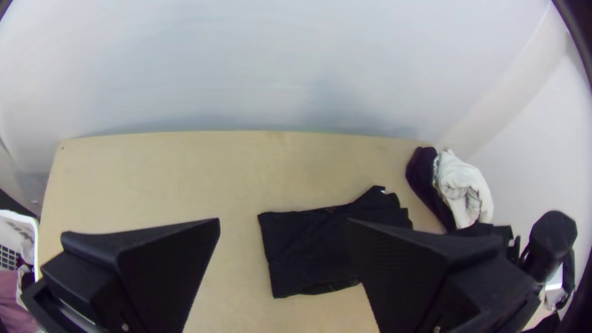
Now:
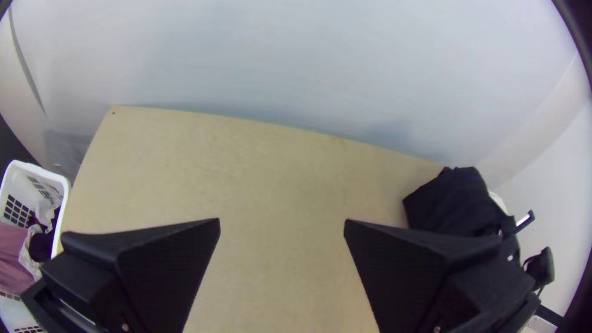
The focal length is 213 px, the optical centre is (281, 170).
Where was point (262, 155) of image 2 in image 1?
[193, 166]
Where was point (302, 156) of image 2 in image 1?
[235, 159]
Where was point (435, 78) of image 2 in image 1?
[376, 49]
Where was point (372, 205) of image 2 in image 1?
[319, 198]
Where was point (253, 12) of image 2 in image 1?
[153, 26]
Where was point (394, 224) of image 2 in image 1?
hidden
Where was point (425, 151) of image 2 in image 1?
[385, 128]
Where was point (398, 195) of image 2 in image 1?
[351, 182]
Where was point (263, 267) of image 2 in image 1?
[204, 280]
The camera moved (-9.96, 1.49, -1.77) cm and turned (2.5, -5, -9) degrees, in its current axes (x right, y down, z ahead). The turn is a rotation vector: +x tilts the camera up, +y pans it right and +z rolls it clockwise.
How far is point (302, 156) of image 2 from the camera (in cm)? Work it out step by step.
In image 1: (235, 159)
Lens distortion: small
Corrected for the turn = (235, 159) rotated by (-2.5, 5, 9) degrees = (256, 163)
Parallax in x = 256 - 302 = -46 px
Pixels from centre = 256 - 281 = -25 px
Depth = (focal length * move right - pixels from centre * move ahead) / parallax = (213 * (-9.96) - (-25) * (-1.77)) / (-46) = (-2121.48 - 44.25) / (-46) = -2165.73 / (-46) = 47.1 cm
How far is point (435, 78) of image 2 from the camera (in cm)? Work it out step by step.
In image 1: (376, 49)
Lens distortion: too large to triangulate
Depth ≈ 37.9 cm
